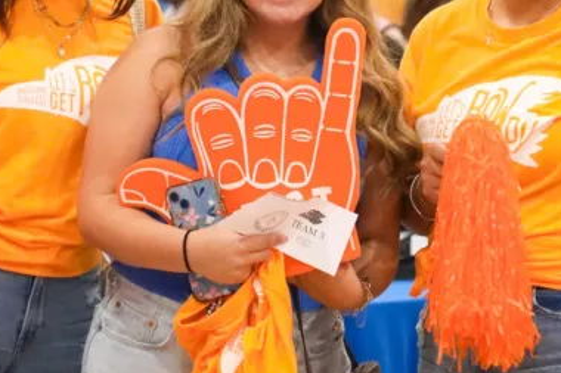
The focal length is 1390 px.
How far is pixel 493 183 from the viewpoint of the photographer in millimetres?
1790

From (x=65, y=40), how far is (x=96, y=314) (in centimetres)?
46

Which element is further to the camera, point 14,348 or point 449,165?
point 14,348

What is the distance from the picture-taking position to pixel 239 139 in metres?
1.89

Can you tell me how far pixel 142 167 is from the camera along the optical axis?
191 centimetres

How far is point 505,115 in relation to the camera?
1890mm

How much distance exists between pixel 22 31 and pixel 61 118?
17 centimetres

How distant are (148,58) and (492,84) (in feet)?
1.61

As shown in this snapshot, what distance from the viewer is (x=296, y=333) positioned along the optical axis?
195 centimetres

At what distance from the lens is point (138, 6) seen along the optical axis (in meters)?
2.35

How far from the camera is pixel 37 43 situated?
2.20 m

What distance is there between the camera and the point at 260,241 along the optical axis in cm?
185

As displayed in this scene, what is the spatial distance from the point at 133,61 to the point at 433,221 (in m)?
0.49

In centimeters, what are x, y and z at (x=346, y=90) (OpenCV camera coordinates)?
(9, -13, 191)

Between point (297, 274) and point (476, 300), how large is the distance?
0.27 metres

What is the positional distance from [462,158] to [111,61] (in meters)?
0.67

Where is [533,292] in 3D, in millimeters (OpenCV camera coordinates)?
(343, 144, 1891)

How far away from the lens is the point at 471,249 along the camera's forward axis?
1.79m

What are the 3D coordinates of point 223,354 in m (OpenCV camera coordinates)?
(-0.08, 0.22, 1.86)
